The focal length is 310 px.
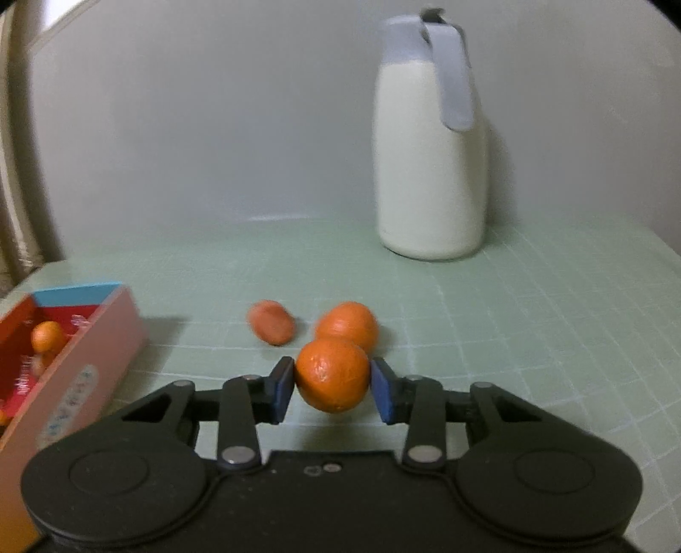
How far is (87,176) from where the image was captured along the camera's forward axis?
0.451 metres

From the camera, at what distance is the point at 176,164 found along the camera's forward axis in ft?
1.420

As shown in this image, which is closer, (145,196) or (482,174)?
(482,174)

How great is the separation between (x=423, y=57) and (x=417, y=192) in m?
0.137

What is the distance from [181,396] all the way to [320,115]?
0.403 metres

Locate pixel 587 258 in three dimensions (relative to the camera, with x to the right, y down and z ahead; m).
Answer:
(0.323, -0.039, 0.304)

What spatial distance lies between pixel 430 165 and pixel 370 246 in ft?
0.429

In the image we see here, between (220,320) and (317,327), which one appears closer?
(317,327)

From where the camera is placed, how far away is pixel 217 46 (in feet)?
1.104

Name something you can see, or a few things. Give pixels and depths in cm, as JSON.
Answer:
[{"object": "white jug", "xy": [430, 169], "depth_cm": 27.6}, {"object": "table", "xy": [531, 319], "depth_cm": 22.5}, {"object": "box", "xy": [91, 353], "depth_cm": 17.2}]

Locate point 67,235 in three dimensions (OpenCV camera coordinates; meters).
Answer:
(-0.597, -0.121, 0.521)

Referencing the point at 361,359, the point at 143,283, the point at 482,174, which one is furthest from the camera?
the point at 143,283

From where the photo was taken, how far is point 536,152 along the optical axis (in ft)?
1.184

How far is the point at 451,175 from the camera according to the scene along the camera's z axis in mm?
275

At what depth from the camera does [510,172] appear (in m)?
0.383

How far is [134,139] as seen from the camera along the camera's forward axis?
16.29 inches

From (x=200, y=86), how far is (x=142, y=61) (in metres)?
0.137

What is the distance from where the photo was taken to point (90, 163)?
1.434ft
